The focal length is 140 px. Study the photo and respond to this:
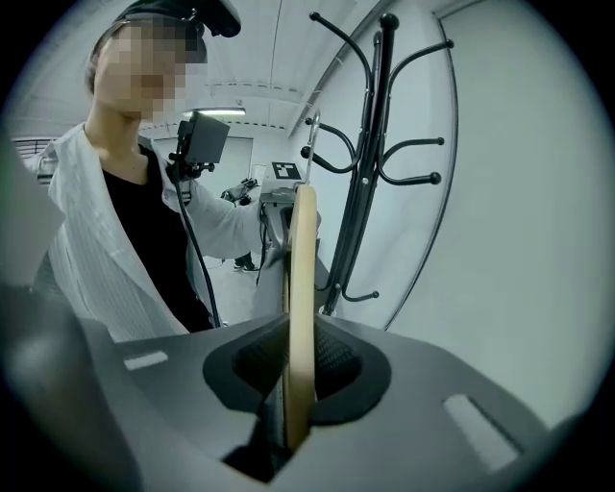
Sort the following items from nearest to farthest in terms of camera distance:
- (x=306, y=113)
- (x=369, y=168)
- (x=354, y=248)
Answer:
(x=369, y=168)
(x=354, y=248)
(x=306, y=113)

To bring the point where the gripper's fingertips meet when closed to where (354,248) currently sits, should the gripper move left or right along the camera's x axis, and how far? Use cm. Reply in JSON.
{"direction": "right", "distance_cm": 12.1}

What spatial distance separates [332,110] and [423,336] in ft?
6.39

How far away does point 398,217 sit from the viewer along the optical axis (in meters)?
0.60

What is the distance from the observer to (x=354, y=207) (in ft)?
0.97

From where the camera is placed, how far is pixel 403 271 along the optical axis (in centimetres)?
60.2

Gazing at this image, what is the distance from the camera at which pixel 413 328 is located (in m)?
0.55

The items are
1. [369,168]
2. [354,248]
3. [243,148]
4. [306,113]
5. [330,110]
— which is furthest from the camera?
[243,148]

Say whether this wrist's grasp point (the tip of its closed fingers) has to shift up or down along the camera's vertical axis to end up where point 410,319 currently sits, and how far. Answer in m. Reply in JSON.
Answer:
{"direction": "down", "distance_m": 0.323}

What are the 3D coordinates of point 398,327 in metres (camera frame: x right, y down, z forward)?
(0.498, 0.451, 0.637)

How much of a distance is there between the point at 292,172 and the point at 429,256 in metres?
0.65

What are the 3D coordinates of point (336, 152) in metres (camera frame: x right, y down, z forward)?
(0.284, -0.825, 1.173)

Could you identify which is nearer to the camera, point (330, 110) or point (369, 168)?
point (369, 168)

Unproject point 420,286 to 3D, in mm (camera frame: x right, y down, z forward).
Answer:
(532, 202, 554)

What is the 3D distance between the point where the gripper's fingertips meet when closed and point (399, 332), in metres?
0.84

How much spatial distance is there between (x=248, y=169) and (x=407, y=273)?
448.7 centimetres

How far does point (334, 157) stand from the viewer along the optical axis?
3.978ft

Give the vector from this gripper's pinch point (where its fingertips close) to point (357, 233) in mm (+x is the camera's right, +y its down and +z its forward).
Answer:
(125, -76, 209)

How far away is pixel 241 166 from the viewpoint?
12.217 ft

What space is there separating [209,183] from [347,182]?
4.36 metres

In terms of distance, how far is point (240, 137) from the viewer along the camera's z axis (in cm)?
336.9

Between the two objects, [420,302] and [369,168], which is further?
[420,302]

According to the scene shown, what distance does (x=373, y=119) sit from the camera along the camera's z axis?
212mm

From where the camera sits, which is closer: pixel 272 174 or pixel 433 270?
pixel 272 174

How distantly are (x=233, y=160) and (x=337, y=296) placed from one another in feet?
15.21

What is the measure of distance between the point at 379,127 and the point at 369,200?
149 mm

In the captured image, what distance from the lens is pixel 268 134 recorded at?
3435 mm
